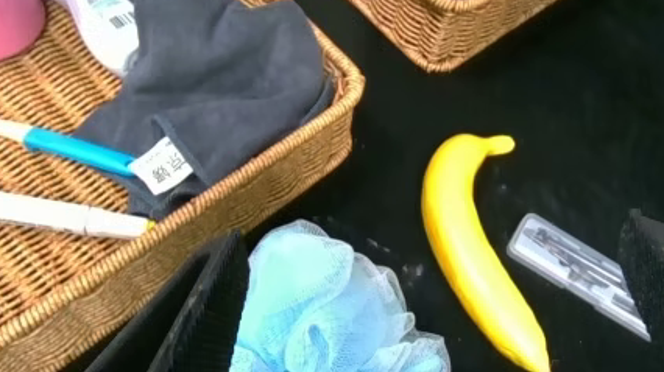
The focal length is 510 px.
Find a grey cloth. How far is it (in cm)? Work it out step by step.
Position in the image: (226, 84)
Opposite edges: (91, 141), (293, 4)
Span in the image = √((293 - 91)² + (141 - 4)²) = 244 px
Real span ≈ 16.2 cm
Distance = focal length · real span / span in the image = 510 · 16.2 / 244 = 33.9 cm
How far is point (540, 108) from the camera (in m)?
0.430
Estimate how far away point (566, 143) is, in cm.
41.9
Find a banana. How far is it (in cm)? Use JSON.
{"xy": [480, 280], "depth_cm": 32.5}
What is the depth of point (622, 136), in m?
0.434
